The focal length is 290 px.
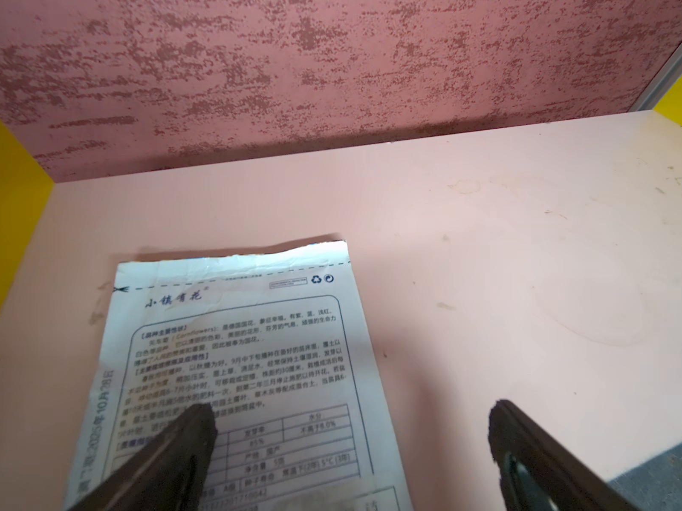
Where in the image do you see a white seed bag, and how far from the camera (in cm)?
(237, 345), 11.5 cm

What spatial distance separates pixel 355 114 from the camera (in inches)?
13.38

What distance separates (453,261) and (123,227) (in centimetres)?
17.0

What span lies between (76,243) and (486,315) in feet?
0.647

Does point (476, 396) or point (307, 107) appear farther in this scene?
point (307, 107)

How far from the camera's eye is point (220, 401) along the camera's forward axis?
4.07 inches

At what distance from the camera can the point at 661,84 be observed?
1.585 ft

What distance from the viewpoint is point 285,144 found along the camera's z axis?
1.111 ft

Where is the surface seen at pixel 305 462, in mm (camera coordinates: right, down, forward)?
(-11, 63, 94)

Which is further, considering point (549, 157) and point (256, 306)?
point (549, 157)

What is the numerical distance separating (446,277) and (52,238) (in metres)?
0.193

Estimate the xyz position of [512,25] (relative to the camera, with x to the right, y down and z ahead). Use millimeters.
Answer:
(198, -249, 323)

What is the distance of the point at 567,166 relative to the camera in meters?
0.203

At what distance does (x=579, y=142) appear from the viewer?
0.225 meters

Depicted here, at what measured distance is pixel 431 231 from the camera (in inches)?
6.22

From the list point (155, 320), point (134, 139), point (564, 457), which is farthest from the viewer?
point (134, 139)

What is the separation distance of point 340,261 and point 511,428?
89mm

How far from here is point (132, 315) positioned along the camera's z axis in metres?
0.120
